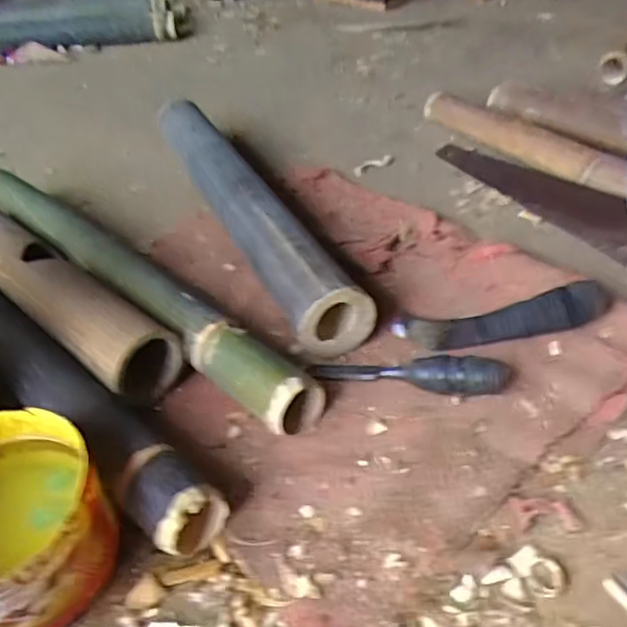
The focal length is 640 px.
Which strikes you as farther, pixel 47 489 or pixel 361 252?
pixel 361 252

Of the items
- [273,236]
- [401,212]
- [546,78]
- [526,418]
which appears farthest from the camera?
[546,78]

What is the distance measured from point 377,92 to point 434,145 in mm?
296

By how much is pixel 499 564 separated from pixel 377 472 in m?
0.122

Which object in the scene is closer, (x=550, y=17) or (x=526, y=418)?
(x=526, y=418)

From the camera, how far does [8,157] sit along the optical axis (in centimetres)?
115.2

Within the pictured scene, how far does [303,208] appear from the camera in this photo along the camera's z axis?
87.1 centimetres

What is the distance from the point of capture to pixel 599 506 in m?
0.523

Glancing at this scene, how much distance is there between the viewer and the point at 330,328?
0.656 m

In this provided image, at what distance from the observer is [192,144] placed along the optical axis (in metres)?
0.916

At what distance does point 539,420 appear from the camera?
1.903 ft

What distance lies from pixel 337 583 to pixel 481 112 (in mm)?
759

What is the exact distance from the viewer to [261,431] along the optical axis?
60.0 cm

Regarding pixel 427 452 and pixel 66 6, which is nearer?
pixel 427 452

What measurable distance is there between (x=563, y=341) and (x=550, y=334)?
14 millimetres

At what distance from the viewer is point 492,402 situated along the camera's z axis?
595 millimetres

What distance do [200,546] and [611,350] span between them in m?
0.427

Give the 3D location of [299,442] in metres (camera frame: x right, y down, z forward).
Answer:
(-0.013, 0.118, 0.586)

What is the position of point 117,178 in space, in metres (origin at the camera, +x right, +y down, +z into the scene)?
(-0.328, -0.227, 1.073)

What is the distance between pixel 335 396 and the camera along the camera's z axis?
62.0 centimetres

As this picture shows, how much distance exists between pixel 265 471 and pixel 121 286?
269 millimetres

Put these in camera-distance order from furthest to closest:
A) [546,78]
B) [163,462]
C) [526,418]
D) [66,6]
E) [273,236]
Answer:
1. [66,6]
2. [546,78]
3. [273,236]
4. [526,418]
5. [163,462]

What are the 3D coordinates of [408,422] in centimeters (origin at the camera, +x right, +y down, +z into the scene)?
(8.8, 10.1, 59.1)
